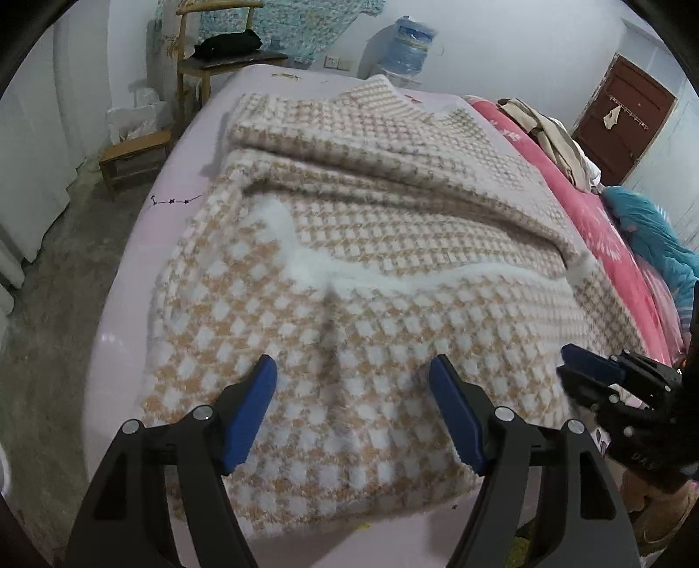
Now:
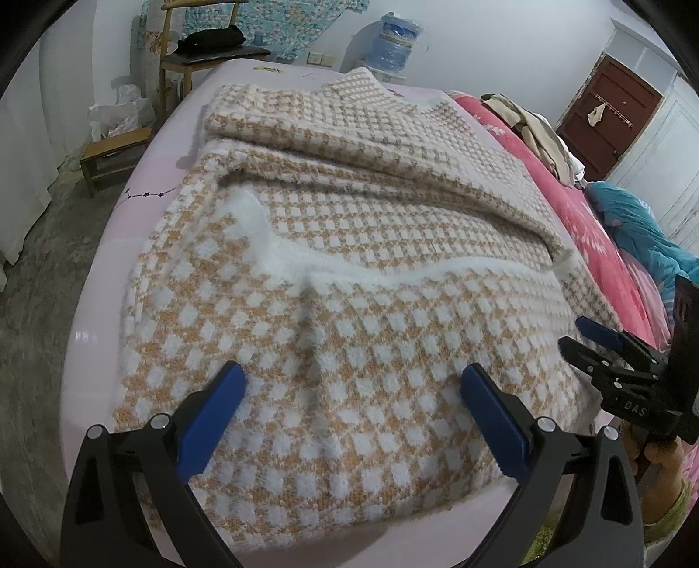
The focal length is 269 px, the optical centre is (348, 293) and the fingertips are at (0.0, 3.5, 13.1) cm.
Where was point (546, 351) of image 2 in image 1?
[552, 358]
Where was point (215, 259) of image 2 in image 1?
[247, 260]
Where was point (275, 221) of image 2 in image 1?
[298, 230]
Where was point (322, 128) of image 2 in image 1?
[342, 139]
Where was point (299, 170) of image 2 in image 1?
[321, 181]
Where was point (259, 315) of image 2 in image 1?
[285, 316]
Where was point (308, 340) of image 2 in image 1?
[330, 340]
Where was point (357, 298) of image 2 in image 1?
[376, 302]
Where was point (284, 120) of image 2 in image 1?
[305, 132]
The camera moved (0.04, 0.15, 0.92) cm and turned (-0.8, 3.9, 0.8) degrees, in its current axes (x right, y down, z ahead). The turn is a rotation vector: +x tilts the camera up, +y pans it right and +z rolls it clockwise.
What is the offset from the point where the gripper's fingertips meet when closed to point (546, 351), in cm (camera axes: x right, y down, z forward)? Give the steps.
Same point in image 1: (552, 358)
Lens distortion: too large to triangulate
Depth: about 11.8 cm
Right of the camera: about 11.1 cm
Down from the camera: about 3.3 cm
From the fingertips = (right, down, depth) - fingertips = (11.1, 3.3, 11.8) - (0.0, 3.5, 13.1) = (11.1, -0.2, -1.3) cm
Is that point where the fingertips would close? no
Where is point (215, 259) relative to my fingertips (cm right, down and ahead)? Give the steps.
Same point in image 1: (247, 260)
Lens distortion: small
With the camera's turn undone = (247, 260) rotated by (0.8, -3.9, -0.8) degrees = (225, 257)
Disparity in x = 225 - 215 = 10 px
Pixels from centre = 225 - 348 = -123 px
Depth = (focal length * move right - pixels from centre * move ahead) / disparity = (269 * 0.04 - (-123) * 0.92) / 10 = (10.76 - (-113.16)) / 10 = 123.92 / 10 = 12.4 cm
Right of the camera: about -6.8 cm
Down from the camera: about -1.7 cm
From the fingertips = (right, down, depth) - fingertips = (-6.8, -1.7, 12.4) - (0.0, 3.5, 13.1) = (-6.8, -5.2, -0.7) cm
Is that point where the fingertips would close? no
